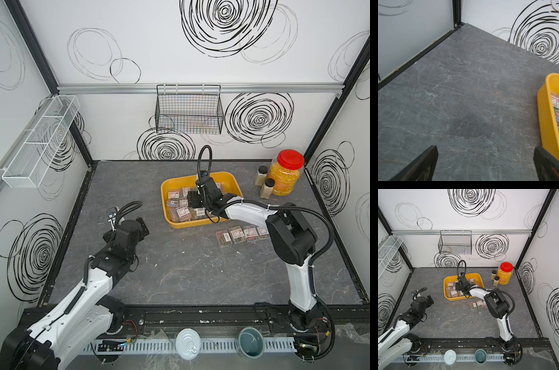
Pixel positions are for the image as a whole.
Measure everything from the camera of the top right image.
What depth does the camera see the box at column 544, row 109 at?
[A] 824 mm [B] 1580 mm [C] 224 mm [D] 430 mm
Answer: [C]
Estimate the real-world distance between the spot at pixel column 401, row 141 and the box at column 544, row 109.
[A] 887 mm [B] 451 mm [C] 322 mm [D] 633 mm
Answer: [C]
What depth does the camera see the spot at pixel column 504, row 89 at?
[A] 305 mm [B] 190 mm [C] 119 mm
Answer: [A]
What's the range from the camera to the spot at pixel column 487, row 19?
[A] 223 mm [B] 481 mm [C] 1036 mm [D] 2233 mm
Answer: [B]
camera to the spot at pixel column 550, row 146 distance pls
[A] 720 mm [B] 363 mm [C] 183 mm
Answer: [C]
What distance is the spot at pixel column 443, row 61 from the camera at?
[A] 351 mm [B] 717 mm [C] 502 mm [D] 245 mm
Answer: [A]
